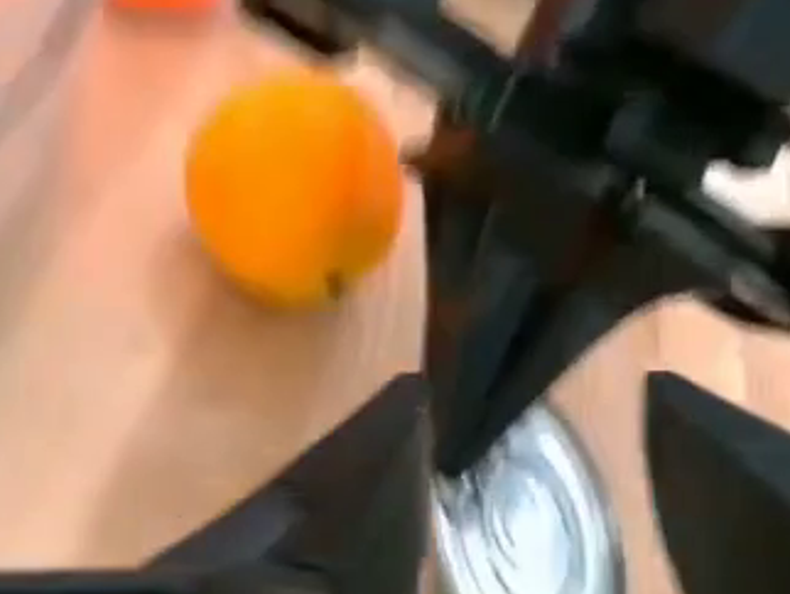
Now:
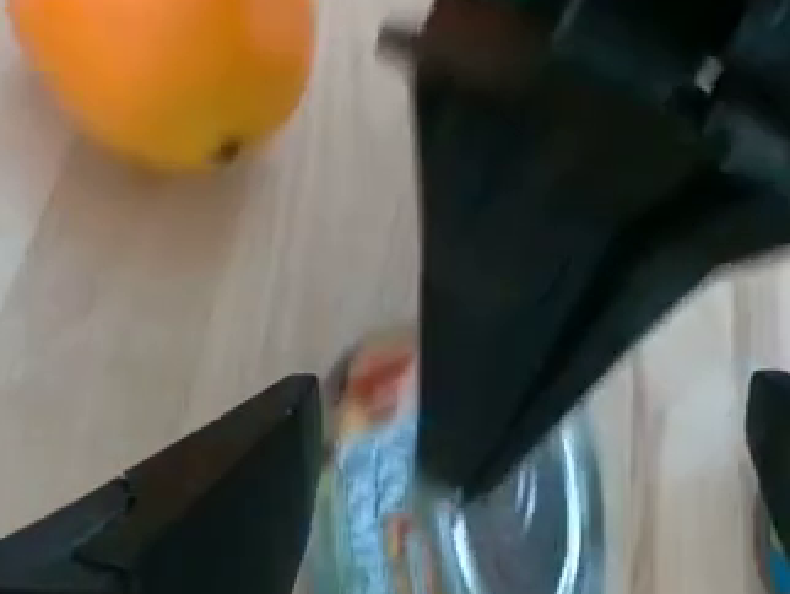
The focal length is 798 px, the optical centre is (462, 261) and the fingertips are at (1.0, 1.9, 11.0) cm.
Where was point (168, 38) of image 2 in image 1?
[298, 196]
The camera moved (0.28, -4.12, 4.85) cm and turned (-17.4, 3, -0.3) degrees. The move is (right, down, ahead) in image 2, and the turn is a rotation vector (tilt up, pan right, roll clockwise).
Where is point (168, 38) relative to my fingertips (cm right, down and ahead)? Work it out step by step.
Same point in image 1: (298, 196)
Lens distortion: small
With the camera's turn undone = (298, 196) rotated by (17.4, -3, 0.3) degrees = (240, -66)
Disparity in y = -66 - 38 = -104 px
Pixels from centre = -66 - 261 = -327 px
Depth = (focal length * move down - pixels from centre * move ahead) / disparity = (798 * (-4.12) - (-327) * 4.85) / (-104) = (-3287.76 - (-1585.95)) / (-104) = -1701.81 / (-104) = 16.4 cm
Right of the camera = (x - centre x) * depth / focal length = (168 - 462) * 16.4 / 798 = -6.0 cm
Down from the camera = (y - centre y) * depth / focal length = (38 - 261) * 16.4 / 798 = -4.6 cm
From the fingertips = (right, down, depth) - fingertips = (-6.0, -4.6, 16.4) - (1.0, 1.9, 11.0) = (-7.0, -6.5, 5.4) cm
Would the fingertips close on that exact spot? no
